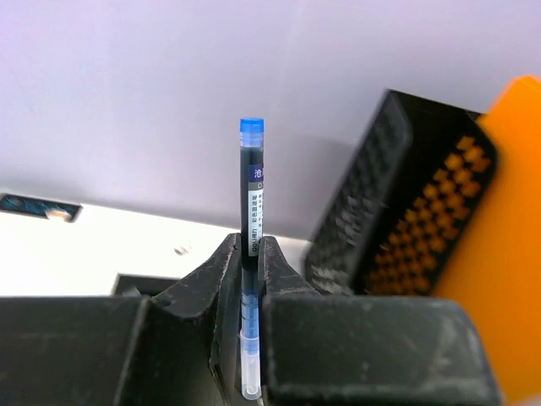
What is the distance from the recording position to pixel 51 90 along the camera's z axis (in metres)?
0.365

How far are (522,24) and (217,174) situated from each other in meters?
0.365

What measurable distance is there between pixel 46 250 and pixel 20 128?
0.154m

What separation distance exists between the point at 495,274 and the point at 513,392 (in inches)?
3.71

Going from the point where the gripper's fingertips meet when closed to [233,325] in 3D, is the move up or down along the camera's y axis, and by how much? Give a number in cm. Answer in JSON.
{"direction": "down", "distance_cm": 1.8}

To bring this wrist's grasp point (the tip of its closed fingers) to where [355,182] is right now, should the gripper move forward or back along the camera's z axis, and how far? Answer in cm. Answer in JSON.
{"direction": "forward", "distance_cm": 19.9}

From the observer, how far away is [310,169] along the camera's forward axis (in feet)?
1.484

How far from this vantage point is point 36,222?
1.461 ft

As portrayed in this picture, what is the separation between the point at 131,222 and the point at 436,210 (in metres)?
0.399

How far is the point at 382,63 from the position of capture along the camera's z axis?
34.4cm

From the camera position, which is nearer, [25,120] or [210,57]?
[210,57]

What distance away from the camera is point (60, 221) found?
0.455 m

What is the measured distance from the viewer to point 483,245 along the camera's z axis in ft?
0.966

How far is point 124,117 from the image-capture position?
39.1 centimetres

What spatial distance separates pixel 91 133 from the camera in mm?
405

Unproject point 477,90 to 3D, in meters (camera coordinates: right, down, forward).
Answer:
(0.239, -0.130, 0.367)

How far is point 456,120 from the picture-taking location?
12.77 inches

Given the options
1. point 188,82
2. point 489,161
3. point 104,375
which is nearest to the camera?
point 104,375

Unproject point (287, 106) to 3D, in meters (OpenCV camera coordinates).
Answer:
(0.027, -0.115, 0.380)

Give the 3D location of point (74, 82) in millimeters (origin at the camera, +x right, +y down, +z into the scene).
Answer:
(-207, -135, 359)

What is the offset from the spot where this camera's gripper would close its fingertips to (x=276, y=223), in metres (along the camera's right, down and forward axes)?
(0.025, 0.011, 0.377)

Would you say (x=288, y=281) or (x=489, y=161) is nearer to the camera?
(x=288, y=281)

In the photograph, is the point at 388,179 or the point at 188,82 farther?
the point at 188,82

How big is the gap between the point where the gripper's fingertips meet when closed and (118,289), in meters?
0.171

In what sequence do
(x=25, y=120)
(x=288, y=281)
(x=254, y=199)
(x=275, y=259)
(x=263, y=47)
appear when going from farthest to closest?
(x=25, y=120) > (x=263, y=47) > (x=254, y=199) > (x=275, y=259) > (x=288, y=281)

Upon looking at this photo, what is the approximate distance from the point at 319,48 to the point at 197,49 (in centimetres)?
12.4

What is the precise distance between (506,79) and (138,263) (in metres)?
0.489
